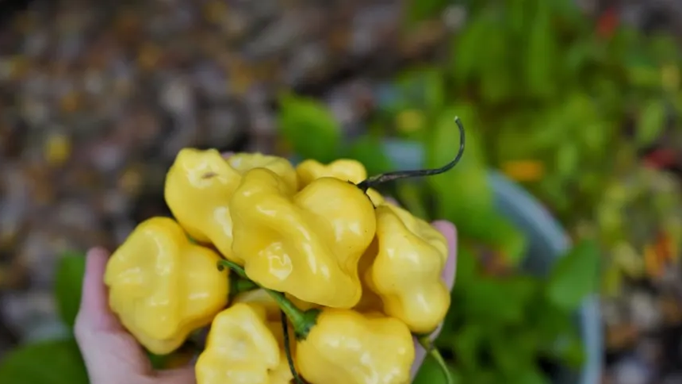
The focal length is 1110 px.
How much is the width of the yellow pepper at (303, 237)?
around 4.5cm
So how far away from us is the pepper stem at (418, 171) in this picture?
around 35.4cm
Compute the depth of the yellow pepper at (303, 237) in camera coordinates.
around 34.3cm
